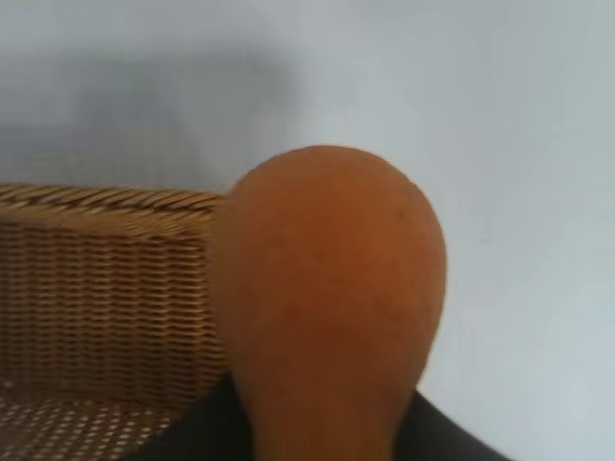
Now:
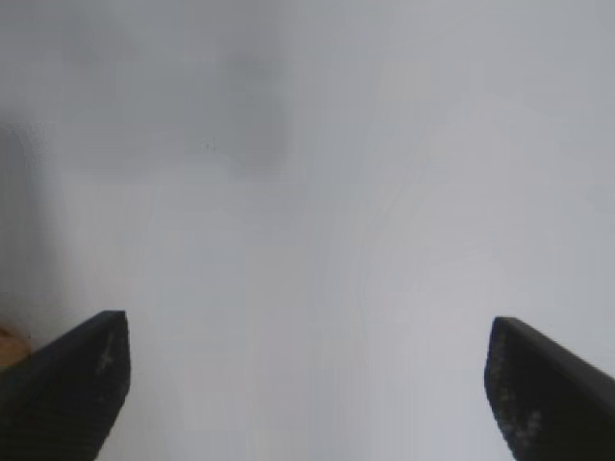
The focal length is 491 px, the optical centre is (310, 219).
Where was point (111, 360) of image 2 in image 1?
on the gripper
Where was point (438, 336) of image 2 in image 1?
out of view
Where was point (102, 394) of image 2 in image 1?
on the gripper
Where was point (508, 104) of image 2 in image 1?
out of view
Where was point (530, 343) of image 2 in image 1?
on the gripper
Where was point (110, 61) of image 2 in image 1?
[387, 18]
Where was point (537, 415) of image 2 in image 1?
on the gripper
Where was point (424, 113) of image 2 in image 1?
out of view
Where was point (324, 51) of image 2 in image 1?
out of view
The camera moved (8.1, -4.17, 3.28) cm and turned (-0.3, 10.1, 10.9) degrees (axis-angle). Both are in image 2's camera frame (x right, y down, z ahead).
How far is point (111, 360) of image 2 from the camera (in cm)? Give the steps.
Same point in image 1: it moves with the camera, so can't triangulate
Depth by eye ≈ 11.0 cm
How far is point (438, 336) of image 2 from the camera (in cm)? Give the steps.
Same point in image 1: out of view, so can't triangulate
Depth by eye ≈ 29.2 cm
